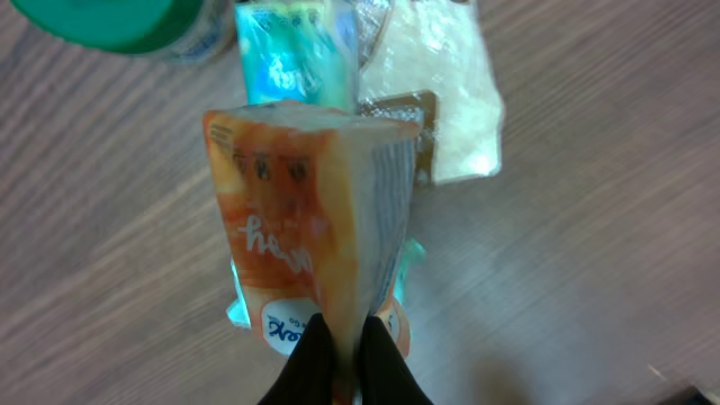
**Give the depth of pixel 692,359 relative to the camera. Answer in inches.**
Pixel 692,359 lies at roughly 11.2 inches from the camera.

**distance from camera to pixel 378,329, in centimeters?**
The distance from the camera to pixel 378,329 is 8.2 centimeters.

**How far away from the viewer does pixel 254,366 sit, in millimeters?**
In camera coordinates, pixel 254,366 has a depth of 268 millimeters.

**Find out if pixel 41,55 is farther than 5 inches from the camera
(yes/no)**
yes

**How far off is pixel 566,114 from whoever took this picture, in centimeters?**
The range from the camera to pixel 566,114 is 22.9 centimeters.

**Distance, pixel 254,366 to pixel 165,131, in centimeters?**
The straight-line distance between pixel 254,366 and pixel 165,131 is 17.6 centimeters.

